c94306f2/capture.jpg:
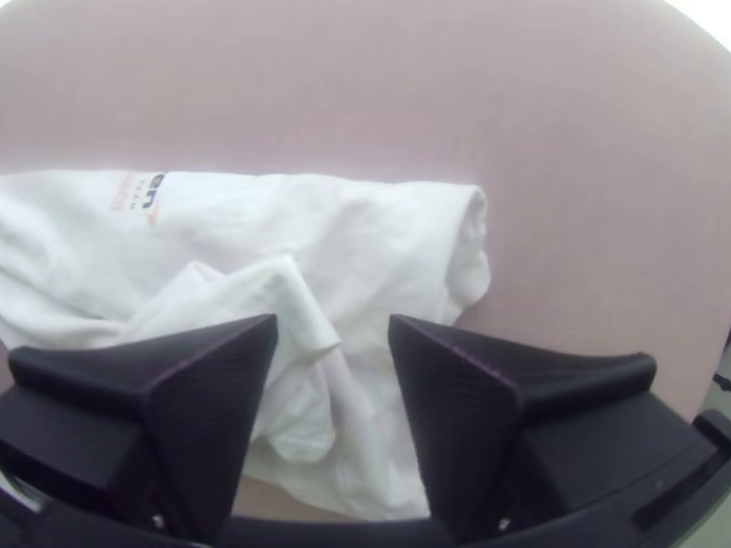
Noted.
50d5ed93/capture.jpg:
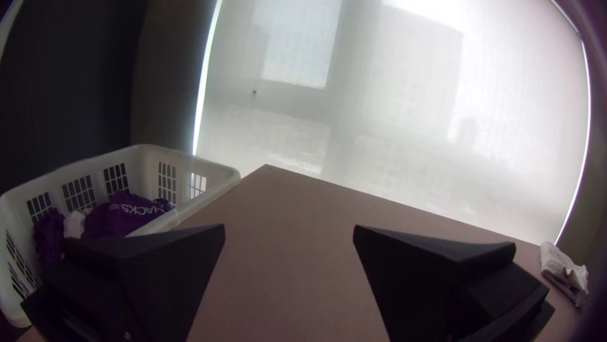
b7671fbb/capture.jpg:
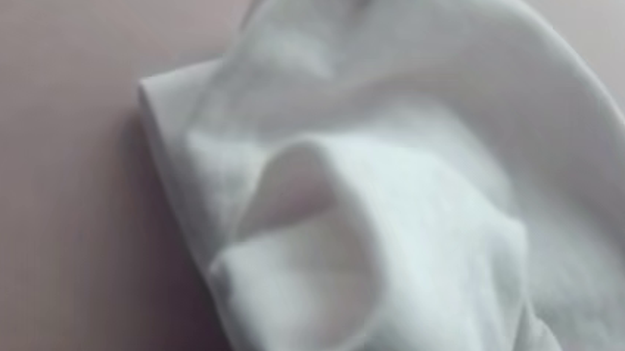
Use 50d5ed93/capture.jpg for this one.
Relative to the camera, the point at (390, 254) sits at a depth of 73 millimeters.
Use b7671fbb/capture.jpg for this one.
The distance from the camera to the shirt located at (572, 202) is 142 millimeters.
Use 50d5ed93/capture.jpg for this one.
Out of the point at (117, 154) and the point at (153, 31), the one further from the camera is the point at (153, 31).
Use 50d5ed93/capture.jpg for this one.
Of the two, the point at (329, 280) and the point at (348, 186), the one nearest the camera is the point at (329, 280).
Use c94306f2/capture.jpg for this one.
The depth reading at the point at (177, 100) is 167 millimeters.
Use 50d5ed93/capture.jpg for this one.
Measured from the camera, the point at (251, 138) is 748 millimeters away.
